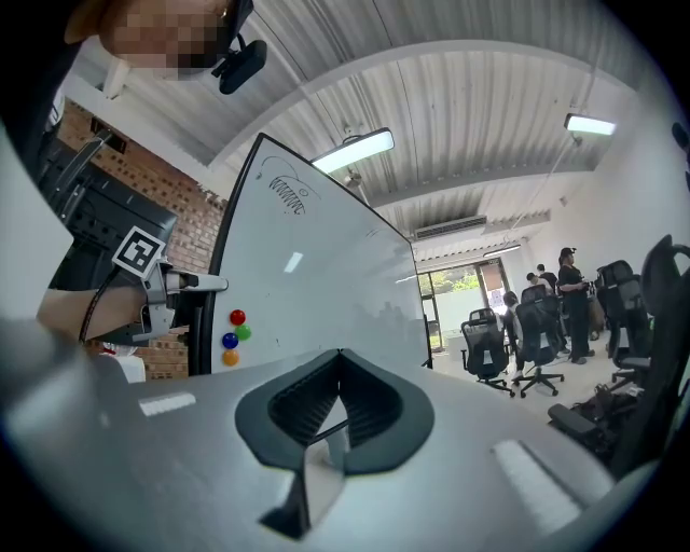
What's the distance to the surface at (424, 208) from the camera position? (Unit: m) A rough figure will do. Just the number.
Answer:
2.21
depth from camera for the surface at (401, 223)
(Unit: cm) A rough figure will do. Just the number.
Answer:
255
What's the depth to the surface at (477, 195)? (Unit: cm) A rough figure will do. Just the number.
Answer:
186
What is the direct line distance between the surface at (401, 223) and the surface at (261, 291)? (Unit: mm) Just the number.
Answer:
2630
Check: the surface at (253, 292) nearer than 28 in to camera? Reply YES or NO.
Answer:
YES
